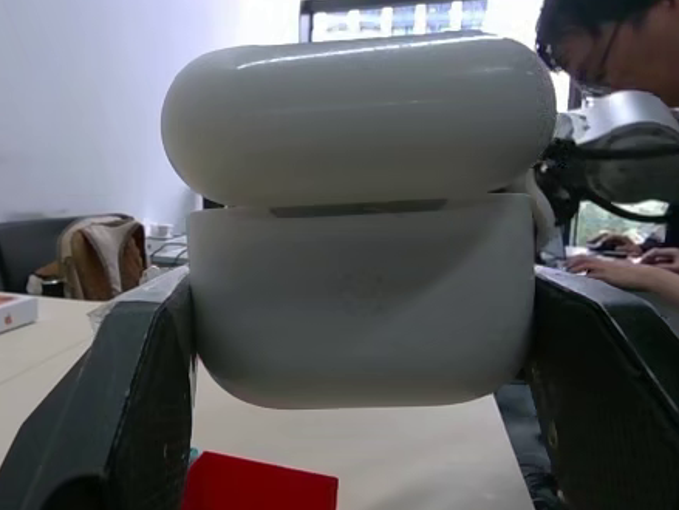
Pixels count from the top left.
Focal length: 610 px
Question: Is the spot at pixel (503, 198) in front of the spot at pixel (636, 13), as seen from the camera?
a: Yes
b: No
Answer: a

Question: How far is the spot at pixel (387, 266) from where the picture was taken?
a: 4 centimeters
b: 9 centimeters
Answer: b

Question: Could you work out the distance between the spot at pixel (365, 192) and the spot at pixel (503, 198)? A rough figure will do.
Answer: 2 centimeters

